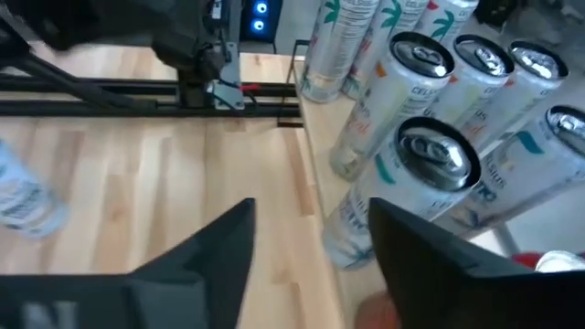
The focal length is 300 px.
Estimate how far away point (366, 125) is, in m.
0.271
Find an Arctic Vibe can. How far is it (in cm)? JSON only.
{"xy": [344, 16], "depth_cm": 29.8}
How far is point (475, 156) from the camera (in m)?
0.175
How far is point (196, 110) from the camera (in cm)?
52.1
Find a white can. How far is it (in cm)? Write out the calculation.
Position in the image: (533, 167)
Endpoints: (496, 148), (534, 206)
Apparent size = √((534 - 496)² + (206 - 148)²) = 69 px
Physical size ≈ 5.5 cm
Depth = focal length × physical size / apparent size = 300 × 5.5 / 69 = 23.9 cm
